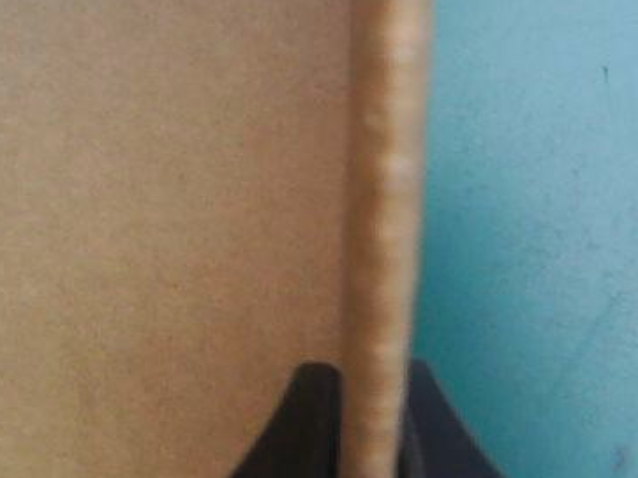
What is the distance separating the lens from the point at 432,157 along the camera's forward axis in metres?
0.347

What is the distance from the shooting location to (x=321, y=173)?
0.170 metres

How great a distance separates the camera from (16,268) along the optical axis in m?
0.180

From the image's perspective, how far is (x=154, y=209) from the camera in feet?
0.571

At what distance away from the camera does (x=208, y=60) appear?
0.167m

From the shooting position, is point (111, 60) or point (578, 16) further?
point (578, 16)

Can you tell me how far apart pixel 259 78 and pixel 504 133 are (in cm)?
19.5

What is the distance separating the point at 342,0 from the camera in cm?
16.3

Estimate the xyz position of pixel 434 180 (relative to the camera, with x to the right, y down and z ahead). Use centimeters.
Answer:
(4.6, -2.3, 34.5)

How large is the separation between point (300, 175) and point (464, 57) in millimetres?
201

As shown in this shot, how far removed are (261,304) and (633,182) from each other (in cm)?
20.4

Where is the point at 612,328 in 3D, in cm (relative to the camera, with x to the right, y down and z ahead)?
(10.9, 3.3, 32.2)

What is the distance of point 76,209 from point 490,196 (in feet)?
0.659

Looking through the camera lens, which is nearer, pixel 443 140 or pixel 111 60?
pixel 111 60

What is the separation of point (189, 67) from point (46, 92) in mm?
29

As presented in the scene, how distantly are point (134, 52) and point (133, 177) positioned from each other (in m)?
0.024

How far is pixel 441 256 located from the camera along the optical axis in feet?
1.117

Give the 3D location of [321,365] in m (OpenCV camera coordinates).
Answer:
(0.000, 0.017, 0.116)

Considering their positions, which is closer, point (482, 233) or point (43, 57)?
point (43, 57)

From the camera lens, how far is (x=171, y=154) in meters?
0.172

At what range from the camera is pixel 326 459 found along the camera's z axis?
94 millimetres
